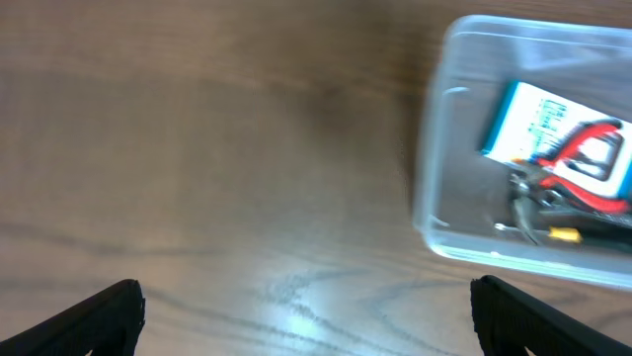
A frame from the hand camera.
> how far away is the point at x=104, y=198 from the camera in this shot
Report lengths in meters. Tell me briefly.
That's 0.35 meters.
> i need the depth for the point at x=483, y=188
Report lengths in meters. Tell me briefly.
0.33 meters or so.
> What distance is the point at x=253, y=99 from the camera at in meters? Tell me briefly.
Somewhere near 0.35 meters.
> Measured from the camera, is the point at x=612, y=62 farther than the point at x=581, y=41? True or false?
true
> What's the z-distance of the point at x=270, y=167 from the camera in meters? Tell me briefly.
It's 0.34 meters away.
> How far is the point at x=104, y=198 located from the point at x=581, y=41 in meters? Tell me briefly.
My estimate is 0.47 meters.
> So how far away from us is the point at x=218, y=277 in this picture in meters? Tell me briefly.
The point at x=218, y=277 sits about 0.34 meters away.
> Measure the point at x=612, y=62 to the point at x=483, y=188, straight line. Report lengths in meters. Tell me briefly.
The distance is about 0.17 meters.
